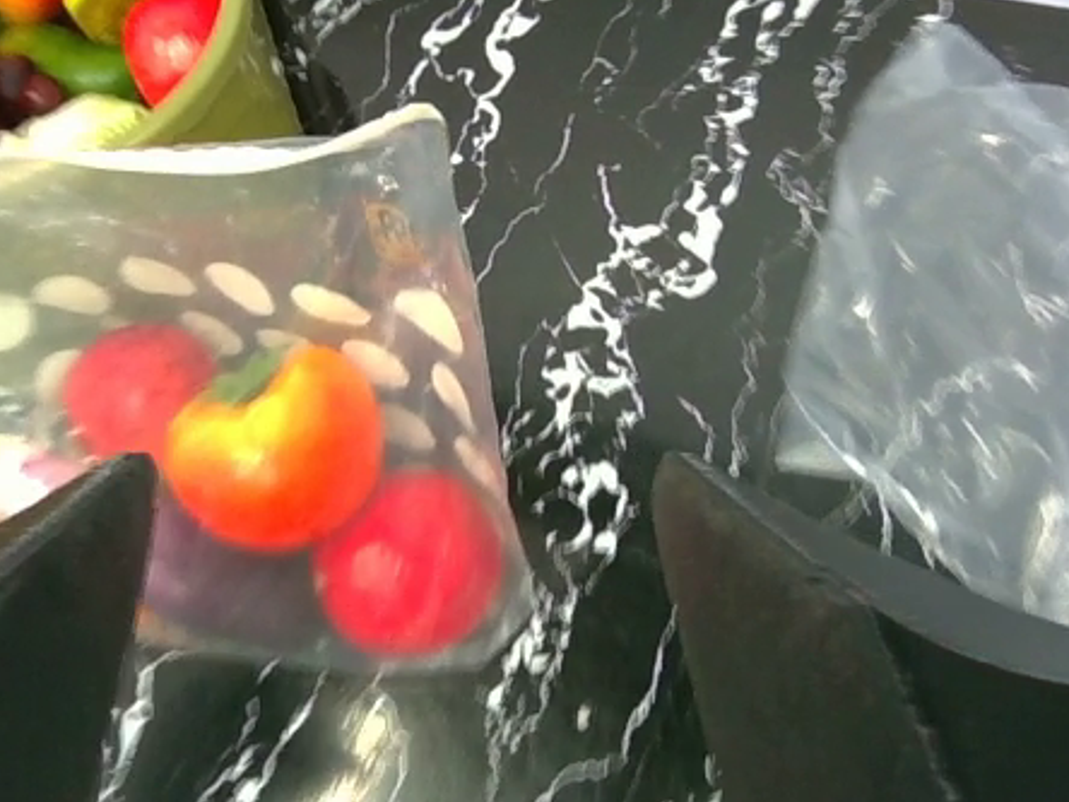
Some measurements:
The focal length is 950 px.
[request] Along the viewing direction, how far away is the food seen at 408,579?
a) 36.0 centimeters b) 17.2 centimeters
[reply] a
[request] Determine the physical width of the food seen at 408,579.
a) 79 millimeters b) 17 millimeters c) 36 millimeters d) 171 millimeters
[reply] a
